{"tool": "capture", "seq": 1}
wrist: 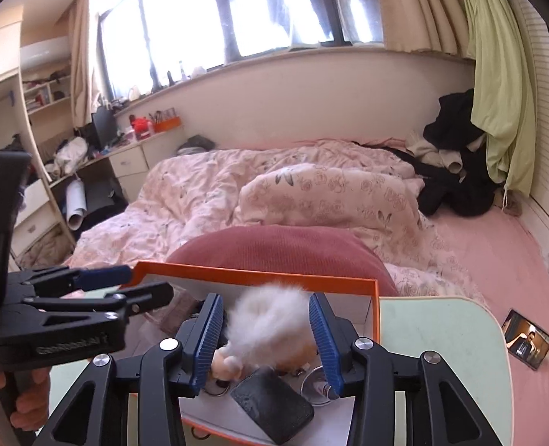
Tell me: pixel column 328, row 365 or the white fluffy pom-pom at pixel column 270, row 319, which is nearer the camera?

pixel column 328, row 365

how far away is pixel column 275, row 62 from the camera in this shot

1081 millimeters

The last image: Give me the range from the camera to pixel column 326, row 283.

175 millimeters

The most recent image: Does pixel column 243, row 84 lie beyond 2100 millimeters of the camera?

no

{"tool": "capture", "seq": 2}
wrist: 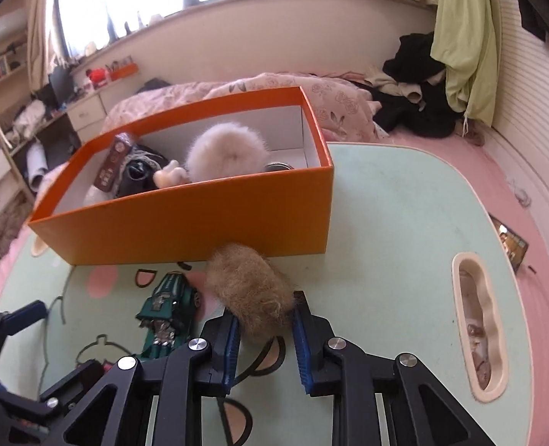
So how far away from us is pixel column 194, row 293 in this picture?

129 millimeters

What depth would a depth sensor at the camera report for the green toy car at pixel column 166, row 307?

106 millimeters

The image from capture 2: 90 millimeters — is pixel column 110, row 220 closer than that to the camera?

no

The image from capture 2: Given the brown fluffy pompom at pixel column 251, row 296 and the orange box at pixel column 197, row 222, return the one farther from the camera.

the orange box

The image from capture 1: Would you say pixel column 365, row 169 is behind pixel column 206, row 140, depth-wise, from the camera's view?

no

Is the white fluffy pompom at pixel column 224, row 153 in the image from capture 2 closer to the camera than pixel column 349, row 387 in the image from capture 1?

no

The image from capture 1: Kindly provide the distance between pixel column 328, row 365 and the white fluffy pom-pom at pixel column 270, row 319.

75 millimeters

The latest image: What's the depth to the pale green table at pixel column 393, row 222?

157 millimeters

